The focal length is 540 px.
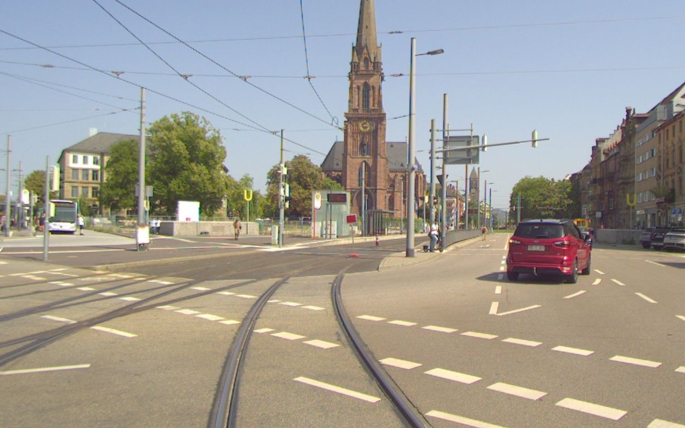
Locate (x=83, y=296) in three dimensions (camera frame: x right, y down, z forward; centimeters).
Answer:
(-449, 139, 976)

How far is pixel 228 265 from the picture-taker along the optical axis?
641 inches

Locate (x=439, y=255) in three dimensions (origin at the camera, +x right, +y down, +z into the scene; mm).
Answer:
(3811, 1539, 20748)

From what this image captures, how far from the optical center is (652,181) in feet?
234

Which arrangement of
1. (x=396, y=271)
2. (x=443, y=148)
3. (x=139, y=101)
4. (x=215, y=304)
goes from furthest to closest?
(x=443, y=148) → (x=139, y=101) → (x=396, y=271) → (x=215, y=304)

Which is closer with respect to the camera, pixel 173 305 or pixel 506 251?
pixel 173 305

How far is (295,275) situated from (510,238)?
5.49 metres

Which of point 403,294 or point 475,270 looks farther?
point 475,270

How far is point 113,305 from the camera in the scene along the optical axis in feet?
29.3

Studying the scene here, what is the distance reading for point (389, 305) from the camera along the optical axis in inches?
355

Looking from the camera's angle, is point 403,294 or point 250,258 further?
point 250,258

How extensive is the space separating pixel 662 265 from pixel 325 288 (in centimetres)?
1183

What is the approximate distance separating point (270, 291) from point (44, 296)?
386 cm

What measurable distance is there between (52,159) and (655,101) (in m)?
79.8

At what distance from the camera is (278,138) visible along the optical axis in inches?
1410

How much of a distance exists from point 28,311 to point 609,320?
8557 millimetres

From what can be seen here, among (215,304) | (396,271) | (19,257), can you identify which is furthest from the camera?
(19,257)

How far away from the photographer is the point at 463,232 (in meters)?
47.8

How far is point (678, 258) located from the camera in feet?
64.4

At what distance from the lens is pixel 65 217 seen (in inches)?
2029

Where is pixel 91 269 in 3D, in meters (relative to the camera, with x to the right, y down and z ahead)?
(-6.59, 1.39, 14.76)

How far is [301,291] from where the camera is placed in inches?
420

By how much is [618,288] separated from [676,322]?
12.7ft
